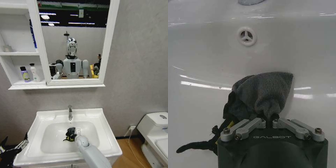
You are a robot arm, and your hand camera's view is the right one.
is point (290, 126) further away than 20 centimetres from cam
nope
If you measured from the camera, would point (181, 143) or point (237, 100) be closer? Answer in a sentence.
It's point (237, 100).
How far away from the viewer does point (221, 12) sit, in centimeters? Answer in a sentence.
It's roughly 19.3 centimetres from the lens.
